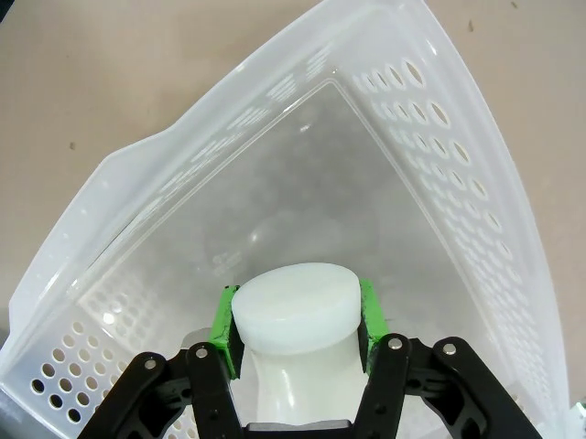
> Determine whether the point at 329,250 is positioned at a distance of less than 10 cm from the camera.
no
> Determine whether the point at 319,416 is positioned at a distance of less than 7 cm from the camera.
no
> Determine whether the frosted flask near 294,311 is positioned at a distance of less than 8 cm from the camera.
no
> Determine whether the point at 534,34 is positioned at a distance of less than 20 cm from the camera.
yes
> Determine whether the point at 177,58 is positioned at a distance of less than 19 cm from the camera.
yes
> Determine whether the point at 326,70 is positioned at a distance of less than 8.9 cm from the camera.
no
